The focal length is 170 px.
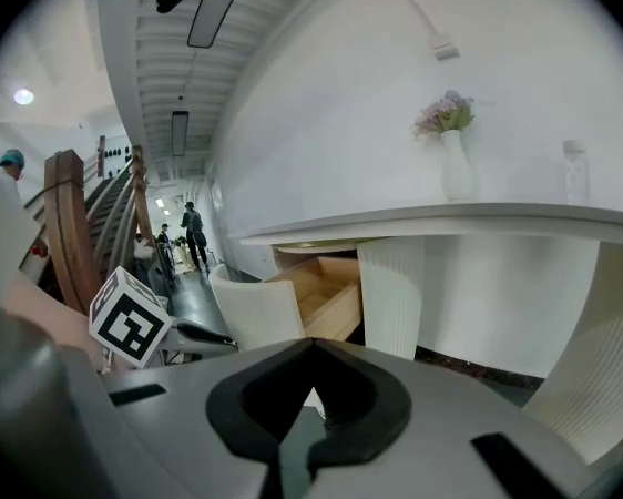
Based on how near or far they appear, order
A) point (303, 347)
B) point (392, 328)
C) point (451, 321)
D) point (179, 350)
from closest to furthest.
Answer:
point (303, 347) < point (179, 350) < point (392, 328) < point (451, 321)

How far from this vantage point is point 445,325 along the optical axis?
0.546 metres

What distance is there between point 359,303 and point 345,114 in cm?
85.6

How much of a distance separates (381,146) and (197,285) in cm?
311.8

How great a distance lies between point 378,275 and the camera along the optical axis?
0.275 meters

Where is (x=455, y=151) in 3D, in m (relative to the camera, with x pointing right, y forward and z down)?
(0.412, 0.357, -0.293)

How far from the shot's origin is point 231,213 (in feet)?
7.858

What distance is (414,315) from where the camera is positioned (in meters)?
0.336

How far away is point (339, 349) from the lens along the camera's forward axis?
0.288 feet

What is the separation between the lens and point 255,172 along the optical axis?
4.939 feet

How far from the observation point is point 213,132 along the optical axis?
247.4 centimetres

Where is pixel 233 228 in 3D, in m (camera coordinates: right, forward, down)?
(-1.215, 2.480, -0.326)

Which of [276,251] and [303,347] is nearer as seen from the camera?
[303,347]

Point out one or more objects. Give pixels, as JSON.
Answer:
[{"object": "wooden stair railing", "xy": [70, 224]}, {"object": "round ceiling lamp", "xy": [23, 95]}]

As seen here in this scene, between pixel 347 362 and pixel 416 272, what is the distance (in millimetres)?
304

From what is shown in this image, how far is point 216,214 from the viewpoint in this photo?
10.510 ft

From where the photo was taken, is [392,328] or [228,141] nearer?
[392,328]

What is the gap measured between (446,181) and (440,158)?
130 millimetres
